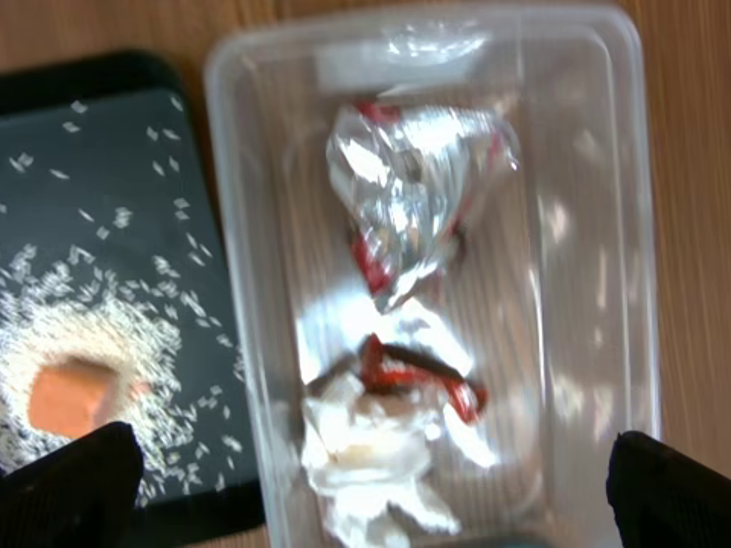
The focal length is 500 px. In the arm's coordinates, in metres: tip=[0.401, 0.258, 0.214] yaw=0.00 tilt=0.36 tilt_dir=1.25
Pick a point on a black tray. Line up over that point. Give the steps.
Black tray: pixel (6, 113)
Going straight down, the gripper lands at: (333, 290)
Error right in the image ≈ -0.186 m
Error up in the image ≈ 0.104 m
Image right, in the arm's axes = (cos(yaw), sin(yaw)) = (cos(0.00), sin(0.00)) = (1.000, 0.000)
Image up, in the arm's axes = (-sin(yaw), cos(yaw)) = (0.000, 1.000)
Move = error right * image right + error up * image up = -0.186 * (1.000, 0.000) + 0.104 * (0.000, 1.000) = (-0.186, 0.104) m
Target = tip + move = (0.401, 0.258) + (-0.186, 0.104) = (0.215, 0.362) m
Length of the move = sqrt((-0.186)^2 + 0.104^2) = 0.213 m
Lined up already (within 0.02 m)? 0.213 >= 0.02, so no
